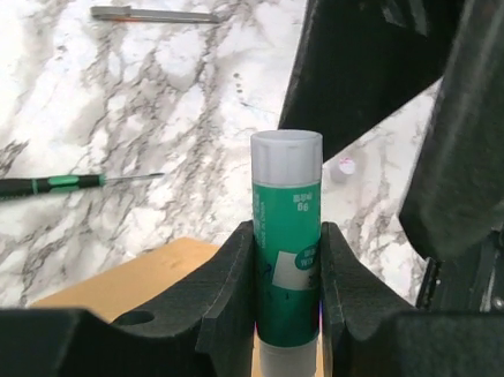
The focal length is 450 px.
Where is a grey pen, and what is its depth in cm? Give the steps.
Position in the image: (155, 15)
Opposite edges: (90, 13), (218, 17)
Size in the image = √((218 - 90)² + (17 - 13)²) = 128 px
True size ≈ 13.2 cm
Depth = focal length × true size / size in the image = 450 × 13.2 / 128 = 46.4 cm
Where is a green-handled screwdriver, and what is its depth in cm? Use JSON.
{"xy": [30, 186], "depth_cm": 34.7}
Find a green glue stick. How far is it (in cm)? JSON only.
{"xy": [285, 240], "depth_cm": 12.1}
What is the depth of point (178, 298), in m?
0.085
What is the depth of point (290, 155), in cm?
11.6
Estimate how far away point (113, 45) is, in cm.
44.3
